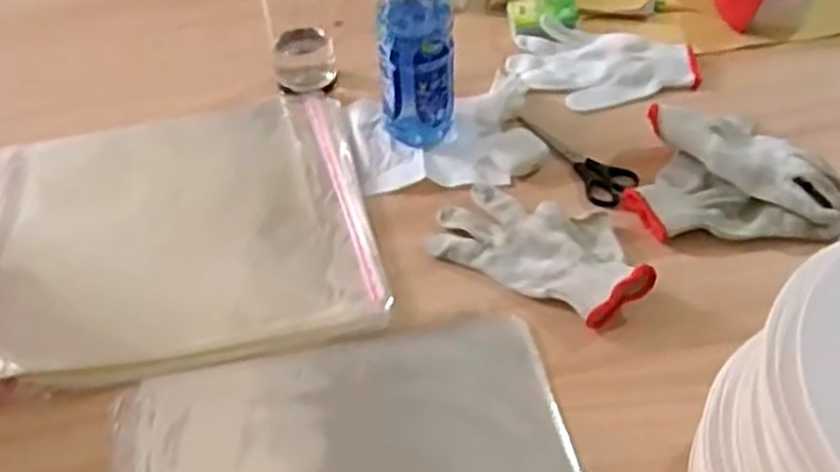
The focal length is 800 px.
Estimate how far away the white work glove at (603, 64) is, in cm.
85.2
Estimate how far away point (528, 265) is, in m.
0.661
